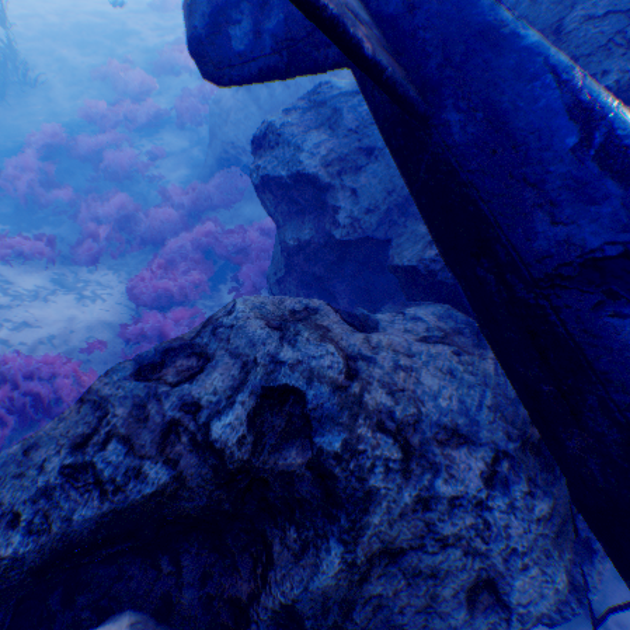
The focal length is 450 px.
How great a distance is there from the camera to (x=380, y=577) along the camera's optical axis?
2450mm

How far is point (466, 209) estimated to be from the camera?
276cm

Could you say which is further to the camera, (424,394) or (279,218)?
(279,218)

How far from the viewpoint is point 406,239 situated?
195 inches

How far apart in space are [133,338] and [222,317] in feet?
17.2

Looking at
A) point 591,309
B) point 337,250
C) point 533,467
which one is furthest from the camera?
point 337,250

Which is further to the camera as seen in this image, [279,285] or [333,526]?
[279,285]

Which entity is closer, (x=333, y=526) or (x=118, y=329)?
(x=333, y=526)

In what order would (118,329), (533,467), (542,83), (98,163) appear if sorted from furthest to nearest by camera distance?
(98,163)
(118,329)
(533,467)
(542,83)

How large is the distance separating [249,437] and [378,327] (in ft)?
5.46

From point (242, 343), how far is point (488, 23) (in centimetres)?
240

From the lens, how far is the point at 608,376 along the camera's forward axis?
2.37 m

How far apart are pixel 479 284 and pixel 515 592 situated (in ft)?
5.71

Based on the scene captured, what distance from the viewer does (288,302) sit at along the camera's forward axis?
3.44 metres

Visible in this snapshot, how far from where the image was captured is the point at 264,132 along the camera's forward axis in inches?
234

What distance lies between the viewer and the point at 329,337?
3.00 meters

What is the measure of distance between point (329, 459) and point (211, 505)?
2.38 ft

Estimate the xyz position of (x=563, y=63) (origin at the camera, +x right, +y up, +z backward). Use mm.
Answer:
(1369, 1397, -2624)

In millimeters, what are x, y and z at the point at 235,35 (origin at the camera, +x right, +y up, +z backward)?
(-690, 2358, -3759)

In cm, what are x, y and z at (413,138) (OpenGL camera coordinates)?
(62, 113, -295)

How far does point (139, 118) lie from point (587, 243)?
14.6 meters

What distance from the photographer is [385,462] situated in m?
2.49

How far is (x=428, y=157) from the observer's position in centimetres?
289
